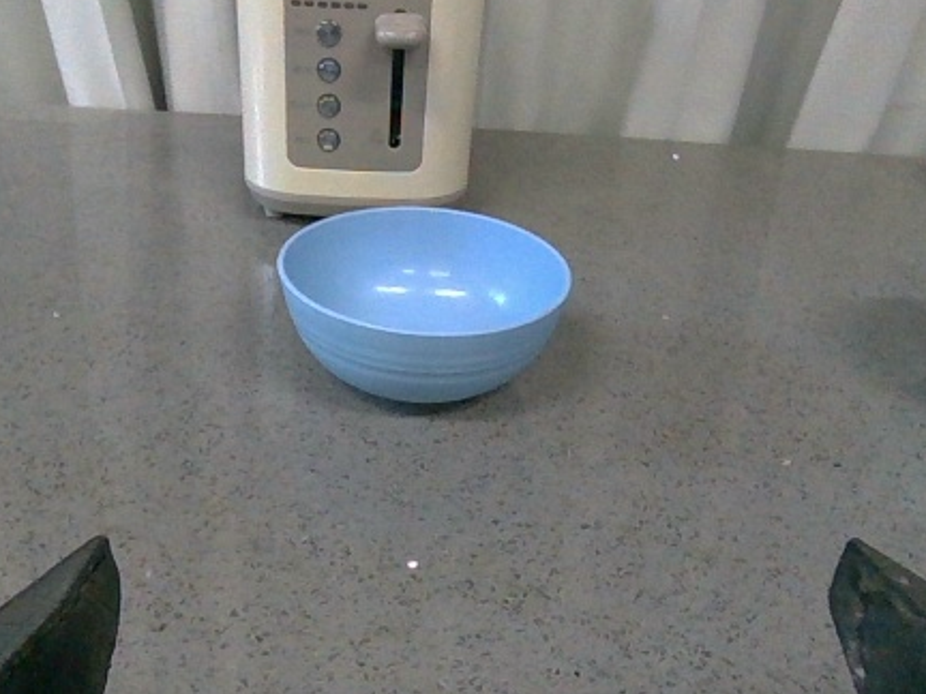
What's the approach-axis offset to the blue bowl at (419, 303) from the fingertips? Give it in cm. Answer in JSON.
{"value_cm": 33.5}
